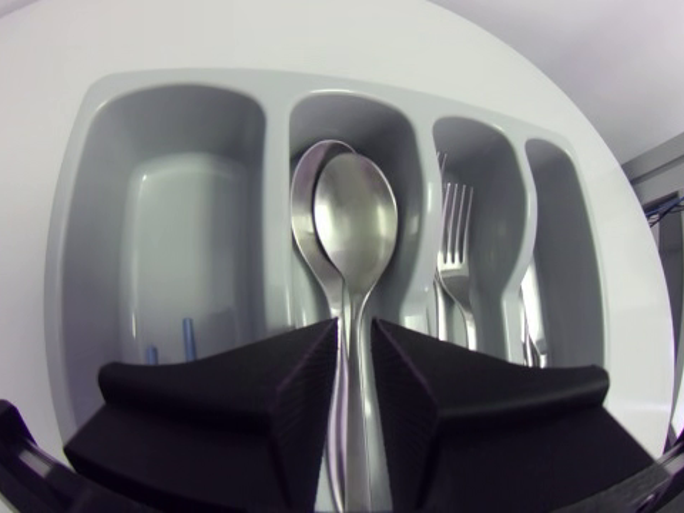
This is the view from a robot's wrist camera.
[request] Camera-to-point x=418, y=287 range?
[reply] about 13.9 centimetres
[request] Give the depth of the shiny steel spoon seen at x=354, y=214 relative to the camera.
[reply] about 13.5 centimetres
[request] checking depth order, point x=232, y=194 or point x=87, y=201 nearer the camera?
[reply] point x=87, y=201
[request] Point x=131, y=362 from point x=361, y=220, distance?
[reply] about 12.8 centimetres
